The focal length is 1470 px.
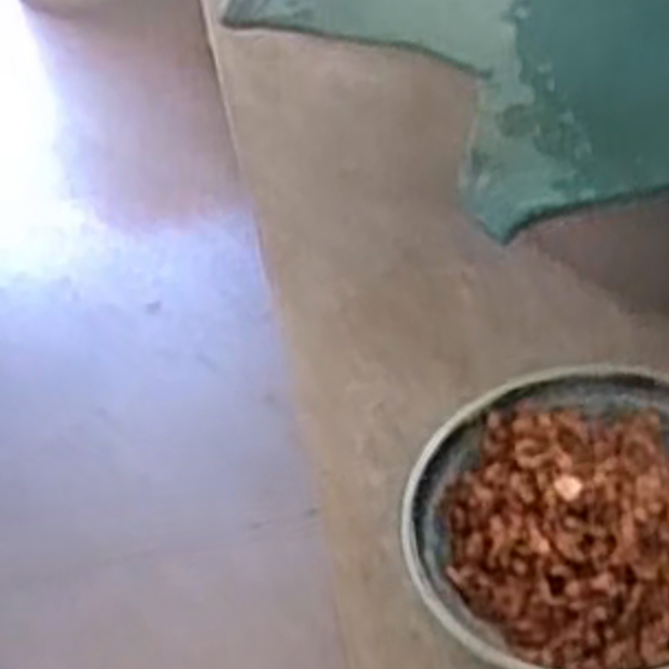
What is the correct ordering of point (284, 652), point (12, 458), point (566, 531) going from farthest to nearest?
1. point (12, 458)
2. point (284, 652)
3. point (566, 531)

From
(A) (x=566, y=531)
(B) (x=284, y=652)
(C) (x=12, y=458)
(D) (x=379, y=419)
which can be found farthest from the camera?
(C) (x=12, y=458)

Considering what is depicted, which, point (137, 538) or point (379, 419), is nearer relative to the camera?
point (379, 419)

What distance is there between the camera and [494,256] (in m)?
0.71

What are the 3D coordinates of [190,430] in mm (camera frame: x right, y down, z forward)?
(-168, 113, 1736)

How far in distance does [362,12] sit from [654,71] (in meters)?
0.13

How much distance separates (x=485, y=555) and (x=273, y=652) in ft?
3.22

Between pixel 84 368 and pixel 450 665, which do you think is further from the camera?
pixel 84 368

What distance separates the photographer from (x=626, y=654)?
20.66 inches

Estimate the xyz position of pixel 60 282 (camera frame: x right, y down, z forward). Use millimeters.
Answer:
(-337, -62, 1867)

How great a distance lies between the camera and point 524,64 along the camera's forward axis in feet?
2.03

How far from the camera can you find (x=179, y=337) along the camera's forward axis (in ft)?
5.94

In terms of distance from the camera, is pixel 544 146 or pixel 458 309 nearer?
pixel 544 146

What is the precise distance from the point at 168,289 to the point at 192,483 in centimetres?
27.6

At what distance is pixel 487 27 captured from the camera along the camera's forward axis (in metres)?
0.64

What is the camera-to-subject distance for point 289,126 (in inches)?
31.61

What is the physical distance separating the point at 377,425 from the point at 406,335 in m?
0.05

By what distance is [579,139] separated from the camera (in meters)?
0.58

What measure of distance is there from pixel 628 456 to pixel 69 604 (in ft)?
3.66

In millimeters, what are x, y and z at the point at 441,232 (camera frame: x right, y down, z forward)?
(52, -49, 711)

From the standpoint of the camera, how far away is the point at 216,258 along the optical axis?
183.9 cm

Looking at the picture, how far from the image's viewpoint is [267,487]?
1.64 m

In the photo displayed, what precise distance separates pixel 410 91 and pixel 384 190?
7.6 cm
